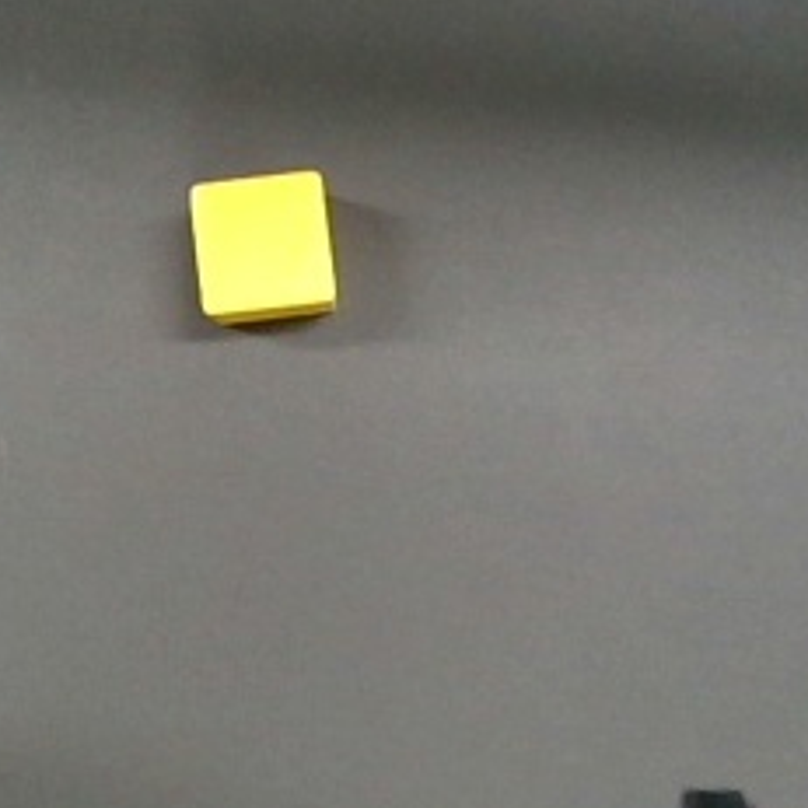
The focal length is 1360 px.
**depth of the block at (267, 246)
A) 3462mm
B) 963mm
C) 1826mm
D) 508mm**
D

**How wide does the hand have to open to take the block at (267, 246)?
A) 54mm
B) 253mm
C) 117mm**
A

